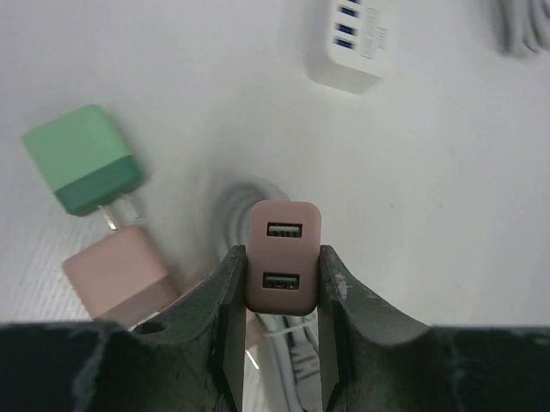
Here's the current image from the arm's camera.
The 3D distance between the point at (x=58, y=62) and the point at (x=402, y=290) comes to 259 millimeters.
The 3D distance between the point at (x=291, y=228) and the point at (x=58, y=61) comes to 173 millimeters.
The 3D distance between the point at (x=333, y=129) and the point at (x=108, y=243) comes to 158 millimeters.
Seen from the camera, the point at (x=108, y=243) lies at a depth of 189 millimeters.
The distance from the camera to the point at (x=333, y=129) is 255 millimeters.
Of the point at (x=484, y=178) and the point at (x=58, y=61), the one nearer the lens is the point at (x=58, y=61).
